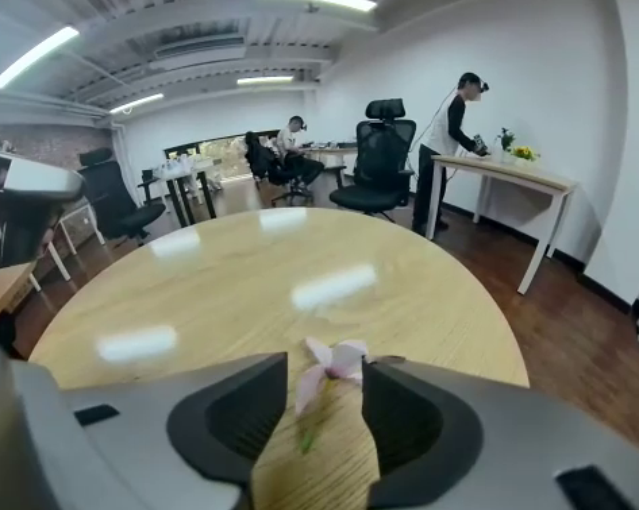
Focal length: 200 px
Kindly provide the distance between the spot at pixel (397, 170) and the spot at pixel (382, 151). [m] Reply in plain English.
Around 0.19 meters.
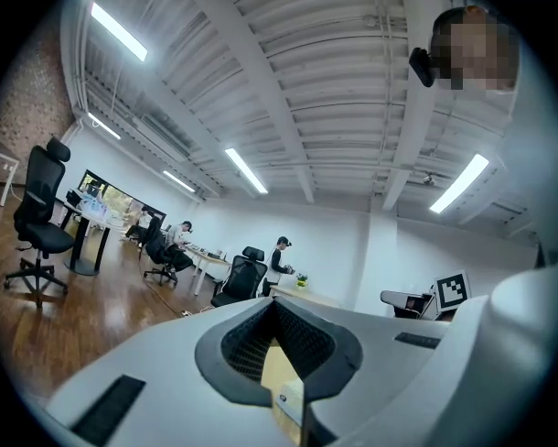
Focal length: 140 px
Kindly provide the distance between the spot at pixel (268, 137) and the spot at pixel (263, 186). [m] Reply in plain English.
Around 0.85 meters.
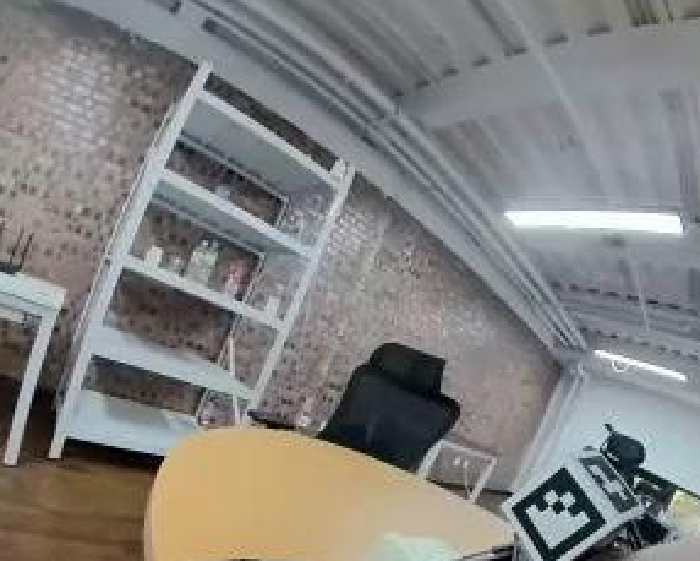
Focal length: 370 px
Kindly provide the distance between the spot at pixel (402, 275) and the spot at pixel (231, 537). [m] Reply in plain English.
Around 2.89 meters.
